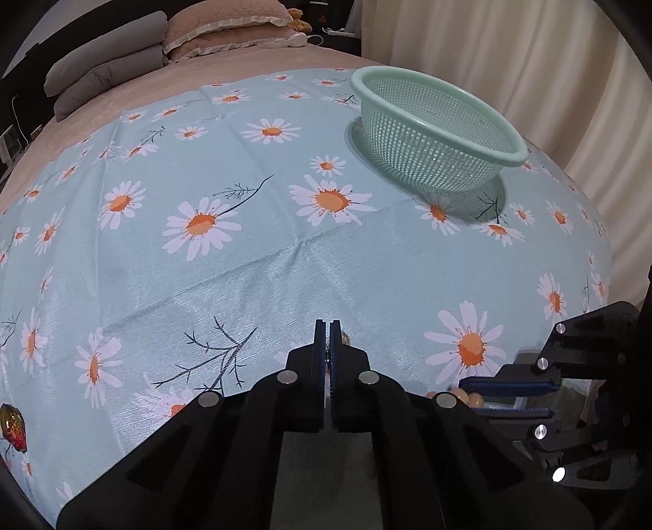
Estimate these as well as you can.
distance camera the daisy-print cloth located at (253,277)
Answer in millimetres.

150 millimetres

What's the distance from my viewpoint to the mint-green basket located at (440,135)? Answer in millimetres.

155 millimetres

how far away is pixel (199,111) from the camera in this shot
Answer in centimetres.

28.3 centimetres

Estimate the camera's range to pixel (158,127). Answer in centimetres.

25.3 centimetres

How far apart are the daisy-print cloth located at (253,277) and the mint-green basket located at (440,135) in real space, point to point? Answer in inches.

6.6 inches

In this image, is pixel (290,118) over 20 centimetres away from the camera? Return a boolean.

True

